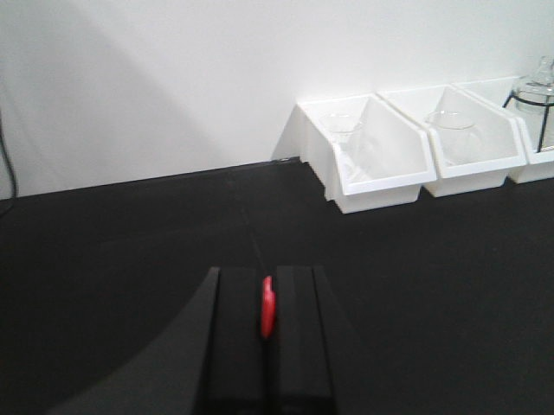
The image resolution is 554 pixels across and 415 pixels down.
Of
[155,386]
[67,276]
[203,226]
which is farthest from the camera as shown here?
[203,226]

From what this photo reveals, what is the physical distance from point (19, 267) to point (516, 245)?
695mm

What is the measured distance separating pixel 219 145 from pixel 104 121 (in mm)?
201

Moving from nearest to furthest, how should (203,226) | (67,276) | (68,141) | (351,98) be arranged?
(67,276)
(203,226)
(68,141)
(351,98)

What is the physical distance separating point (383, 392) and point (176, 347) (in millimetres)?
37

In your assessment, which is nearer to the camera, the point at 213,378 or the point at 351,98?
the point at 213,378

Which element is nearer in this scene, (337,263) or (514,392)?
(514,392)

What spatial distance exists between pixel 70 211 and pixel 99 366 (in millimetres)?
324

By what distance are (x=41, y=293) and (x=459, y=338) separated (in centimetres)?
51.1

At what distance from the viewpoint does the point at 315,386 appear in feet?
0.237

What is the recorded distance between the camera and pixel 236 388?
0.250 ft

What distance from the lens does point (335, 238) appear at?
63.0 cm

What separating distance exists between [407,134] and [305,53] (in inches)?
8.76

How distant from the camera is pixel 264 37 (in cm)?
71.1

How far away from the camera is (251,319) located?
0.094 metres

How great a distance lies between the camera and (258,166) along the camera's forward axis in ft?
2.685

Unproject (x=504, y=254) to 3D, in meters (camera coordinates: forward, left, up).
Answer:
(0.592, -0.325, -0.094)

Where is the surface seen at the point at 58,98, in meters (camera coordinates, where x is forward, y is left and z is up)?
(0.681, 0.331, 0.139)

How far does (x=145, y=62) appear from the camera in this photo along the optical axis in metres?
0.686

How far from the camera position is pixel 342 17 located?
0.726 meters

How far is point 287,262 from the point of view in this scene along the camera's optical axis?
58.8 centimetres

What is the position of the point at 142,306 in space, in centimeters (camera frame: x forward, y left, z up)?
(53.1, 15.5, -14.9)

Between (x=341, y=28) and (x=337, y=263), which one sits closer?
(x=337, y=263)
